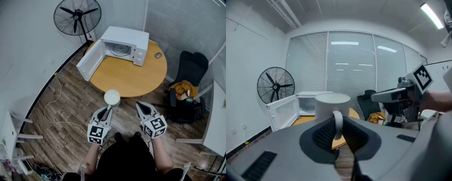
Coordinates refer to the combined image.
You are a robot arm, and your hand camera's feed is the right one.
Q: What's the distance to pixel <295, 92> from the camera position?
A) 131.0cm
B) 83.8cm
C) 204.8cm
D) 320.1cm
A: A
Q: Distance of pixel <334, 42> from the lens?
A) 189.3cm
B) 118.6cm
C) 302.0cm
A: B
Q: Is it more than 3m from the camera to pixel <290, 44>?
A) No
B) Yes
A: A
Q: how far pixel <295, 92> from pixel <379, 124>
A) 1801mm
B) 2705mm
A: A
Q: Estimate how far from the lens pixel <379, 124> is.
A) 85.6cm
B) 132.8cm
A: A
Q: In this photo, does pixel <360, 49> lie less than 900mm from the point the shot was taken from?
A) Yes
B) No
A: B
